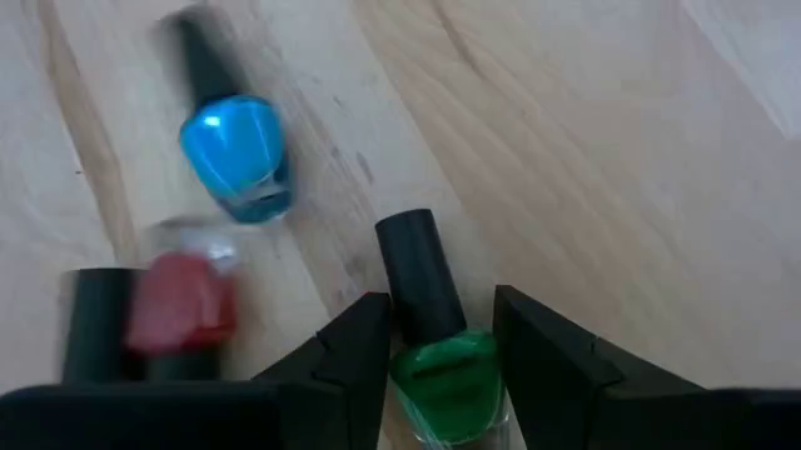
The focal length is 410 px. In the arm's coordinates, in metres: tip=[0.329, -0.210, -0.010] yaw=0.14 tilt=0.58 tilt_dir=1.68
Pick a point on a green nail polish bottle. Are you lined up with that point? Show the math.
Green nail polish bottle: pixel (437, 374)
Where the gripper would land: (441, 299)
Offset right in the picture ≈ -0.003 m
Offset up in the picture ≈ -0.018 m
Picture right, in the arm's axes = (cos(yaw), sin(yaw)) = (cos(0.14), sin(0.14)) = (0.990, 0.140)
Picture up, in the arm's axes = (-sin(yaw), cos(yaw)) = (-0.140, 0.990)
Move = offset right × picture right + offset up × picture up = -0.003 × (0.990, 0.140) + (-0.018) × (-0.140, 0.990) = (0.000, -0.018) m
Target = tip + move = (0.329, -0.210) + (0.000, -0.018) = (0.329, -0.228) m
Distance to move = √(0.000² + (-0.018)²) = 0.018 m
Lined up (within 0.02 m)? 0.018 < 0.02, so yes
